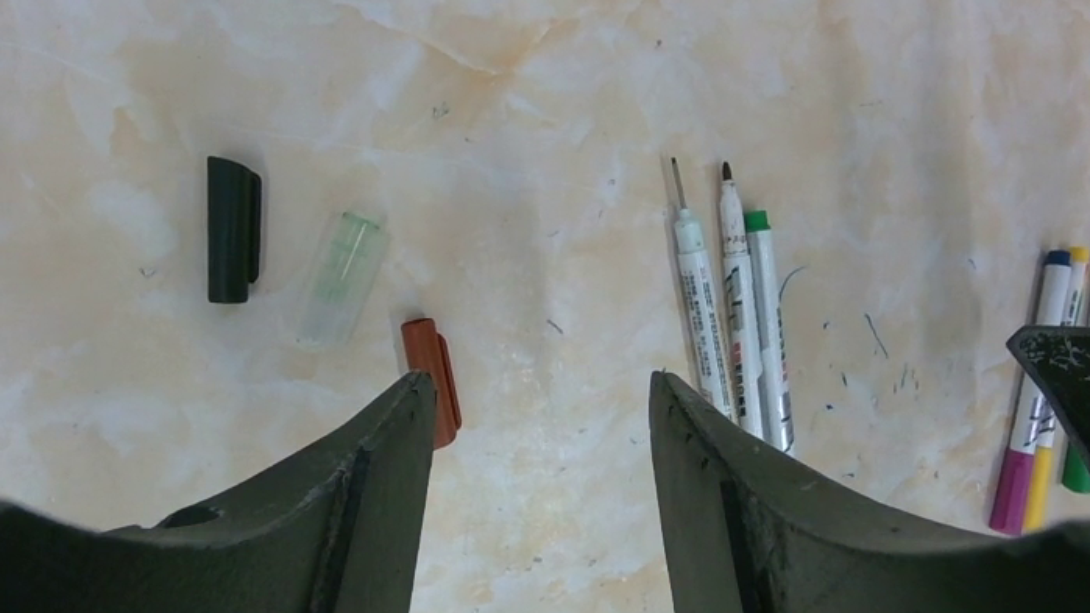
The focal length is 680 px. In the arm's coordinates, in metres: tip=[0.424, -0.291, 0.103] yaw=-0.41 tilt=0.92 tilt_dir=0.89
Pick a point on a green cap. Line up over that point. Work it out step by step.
Green cap: at (757, 217)
Where the gripper would land: (458, 360)
Offset right in the image ~ 0.114 m
Offset up in the image ~ 0.053 m
Image right, in the arm's axes = (cos(yaw), sin(yaw)) = (cos(-0.41), sin(-0.41)) = (0.917, -0.399)
Image up, in the arm's axes = (-sin(yaw), cos(yaw)) = (0.399, 0.917)
Move = offset right * image right + offset up * image up = 0.114 * (0.917, -0.399) + 0.053 * (0.399, 0.917) = (0.126, 0.003) m
Goal = tip + move = (0.424, -0.291) + (0.126, 0.003) = (0.550, -0.288) m
Distance to move = sqrt(0.126**2 + 0.003**2) = 0.126 m
Lined up before the move (within 0.02 m)? 0.126 >= 0.02, so no
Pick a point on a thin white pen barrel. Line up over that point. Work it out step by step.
Thin white pen barrel: at (693, 262)
Where the gripper would land: (458, 360)
Offset right in the image ~ 0.085 m
Offset up in the image ~ 0.035 m
Image right, in the arm's axes = (cos(yaw), sin(yaw)) = (cos(-0.41), sin(-0.41)) = (0.917, -0.399)
Image up, in the arm's axes = (-sin(yaw), cos(yaw)) = (0.399, 0.917)
Move = offset right * image right + offset up * image up = 0.085 * (0.917, -0.399) + 0.035 * (0.399, 0.917) = (0.092, -0.002) m
Goal = tip + move = (0.424, -0.291) + (0.092, -0.002) = (0.516, -0.293) m
Distance to move = sqrt(0.092**2 + (-0.002)**2) = 0.092 m
Lined up before the move (within 0.02 m)? 0.092 >= 0.02, so no
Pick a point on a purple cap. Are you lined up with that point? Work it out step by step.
Purple cap: at (1019, 462)
Where the gripper would land: (458, 360)
Offset right in the image ~ 0.276 m
Offset up in the image ~ -0.056 m
Image right, in the arm's axes = (cos(yaw), sin(yaw)) = (cos(-0.41), sin(-0.41)) = (0.917, -0.399)
Image up, in the arm's axes = (-sin(yaw), cos(yaw)) = (0.399, 0.917)
Move = offset right * image right + offset up * image up = 0.276 * (0.917, -0.399) + (-0.056) * (0.399, 0.917) = (0.231, -0.161) m
Goal = tip + move = (0.424, -0.291) + (0.231, -0.161) = (0.655, -0.452) m
Distance to move = sqrt(0.231**2 + (-0.161)**2) = 0.282 m
Lined up (within 0.02 m)? 0.282 >= 0.02, so no
